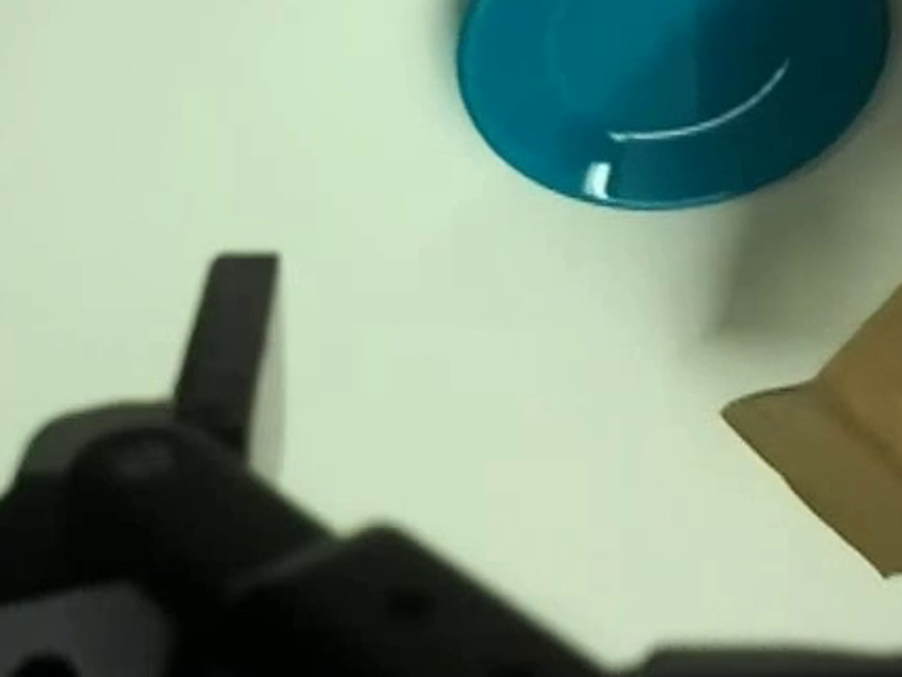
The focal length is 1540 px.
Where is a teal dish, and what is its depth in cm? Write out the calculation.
Pixel: (678, 45)
Endpoints: (455, 44), (890, 44)
Apparent size = 890 - 455 = 435 px
Physical size ≈ 10.2 cm
Depth = focal length × physical size / apparent size = 1540 × 10.2 / 435 = 36.1 cm
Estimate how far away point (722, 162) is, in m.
0.386
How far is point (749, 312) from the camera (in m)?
0.432
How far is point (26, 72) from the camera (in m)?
0.391
